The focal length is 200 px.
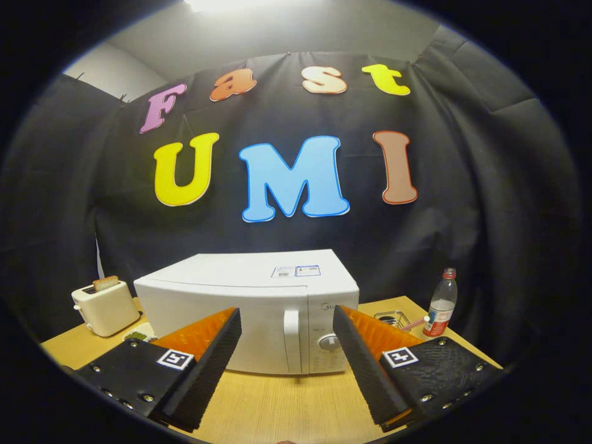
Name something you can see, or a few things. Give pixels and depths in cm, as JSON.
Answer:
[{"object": "white microwave", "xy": [246, 302], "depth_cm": 24.7}]

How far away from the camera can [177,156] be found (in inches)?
25.71

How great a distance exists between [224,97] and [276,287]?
850 millimetres

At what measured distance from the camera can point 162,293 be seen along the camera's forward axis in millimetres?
254

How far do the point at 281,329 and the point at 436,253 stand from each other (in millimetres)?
584

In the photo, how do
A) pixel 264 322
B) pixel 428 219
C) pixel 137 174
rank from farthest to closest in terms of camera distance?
pixel 137 174 > pixel 428 219 > pixel 264 322

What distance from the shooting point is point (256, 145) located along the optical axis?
632mm

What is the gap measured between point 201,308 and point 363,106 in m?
0.830

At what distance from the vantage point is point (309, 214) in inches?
24.29

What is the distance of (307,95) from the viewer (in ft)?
2.057

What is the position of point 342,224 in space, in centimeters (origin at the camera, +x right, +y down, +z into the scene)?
(14.3, 0.7, 61.0)

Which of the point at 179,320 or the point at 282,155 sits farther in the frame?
the point at 282,155

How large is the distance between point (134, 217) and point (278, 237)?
622 mm

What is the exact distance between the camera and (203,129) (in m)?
0.654

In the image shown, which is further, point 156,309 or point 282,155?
point 282,155

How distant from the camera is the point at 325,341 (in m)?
0.246

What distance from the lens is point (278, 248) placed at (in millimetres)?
627

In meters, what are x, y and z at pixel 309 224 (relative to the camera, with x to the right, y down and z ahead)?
(0.041, 0.007, 0.619)
